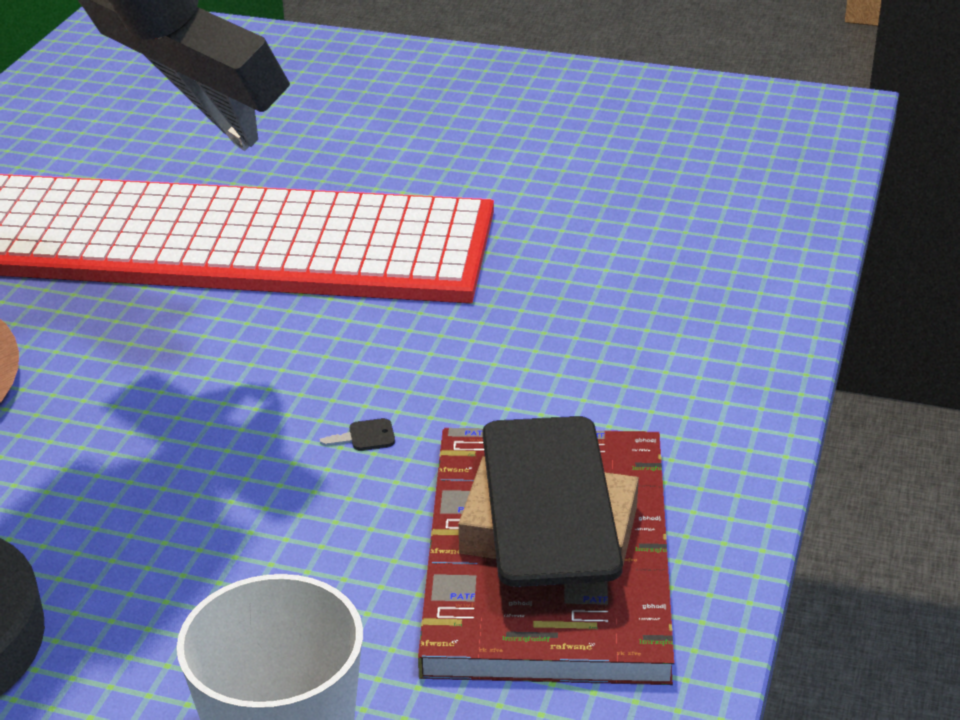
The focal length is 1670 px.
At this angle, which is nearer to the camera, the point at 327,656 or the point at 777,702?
the point at 327,656

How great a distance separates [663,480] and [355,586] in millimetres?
208

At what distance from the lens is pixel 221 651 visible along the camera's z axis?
82.5cm

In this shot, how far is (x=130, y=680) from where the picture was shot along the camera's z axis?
35.78 inches

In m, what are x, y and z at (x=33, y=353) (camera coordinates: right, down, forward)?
(-0.310, -0.005, 1.162)

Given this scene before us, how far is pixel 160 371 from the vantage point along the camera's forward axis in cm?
114.3

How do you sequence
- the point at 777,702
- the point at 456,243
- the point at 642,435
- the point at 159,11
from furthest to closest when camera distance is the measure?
the point at 777,702 > the point at 456,243 > the point at 642,435 > the point at 159,11

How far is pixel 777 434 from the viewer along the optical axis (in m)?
1.08

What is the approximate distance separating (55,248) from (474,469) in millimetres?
409

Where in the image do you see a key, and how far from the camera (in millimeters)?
(365,435), 1076 millimeters

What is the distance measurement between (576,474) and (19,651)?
12.77 inches

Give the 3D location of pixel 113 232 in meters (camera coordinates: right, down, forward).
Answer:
(-0.277, -0.096, 1.264)

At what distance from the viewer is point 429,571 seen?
0.95 meters

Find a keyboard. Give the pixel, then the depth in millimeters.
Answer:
[243,238], 1256 millimeters

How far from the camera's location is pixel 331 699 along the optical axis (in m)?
0.77

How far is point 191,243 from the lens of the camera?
4.106ft

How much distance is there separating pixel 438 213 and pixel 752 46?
1.89 meters

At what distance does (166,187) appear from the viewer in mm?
1315
